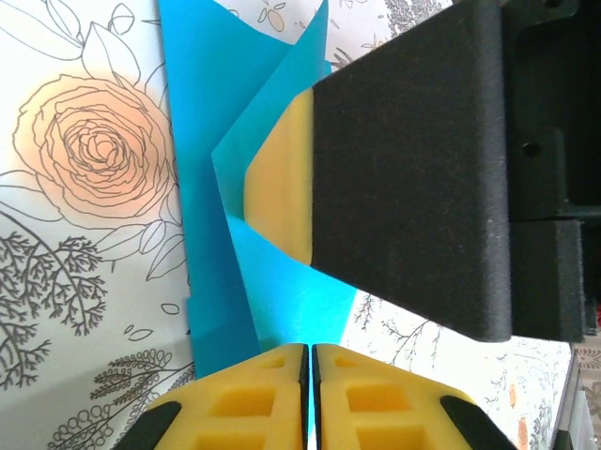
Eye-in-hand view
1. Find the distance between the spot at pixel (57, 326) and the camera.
0.082 m
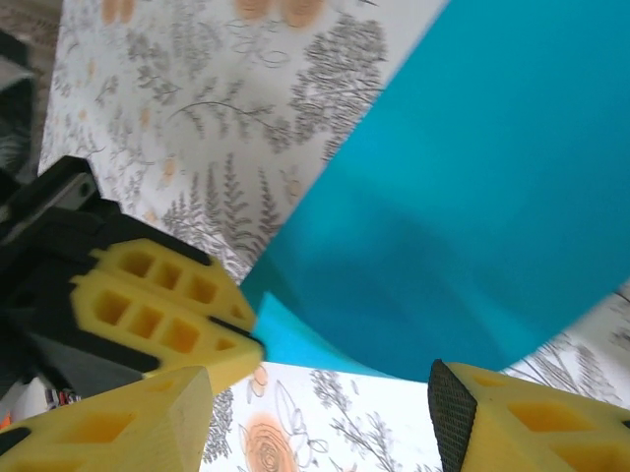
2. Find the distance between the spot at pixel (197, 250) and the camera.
0.149 m
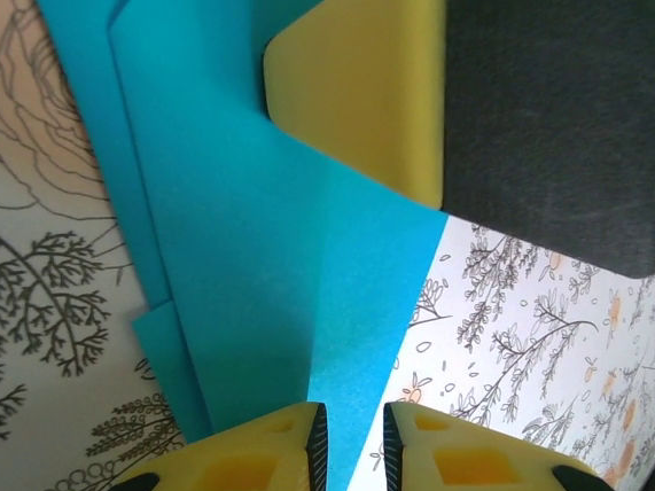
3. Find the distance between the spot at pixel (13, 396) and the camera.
0.068 m
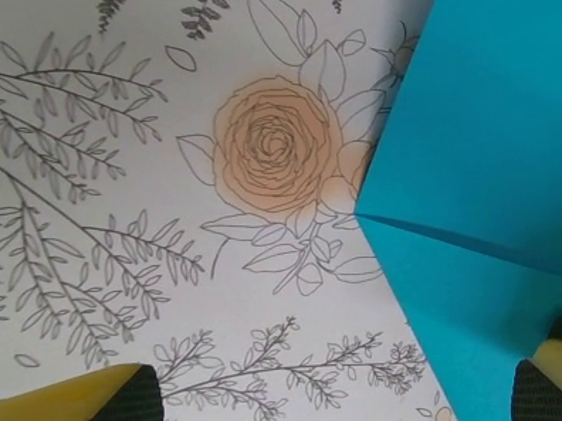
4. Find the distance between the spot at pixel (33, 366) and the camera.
0.142 m
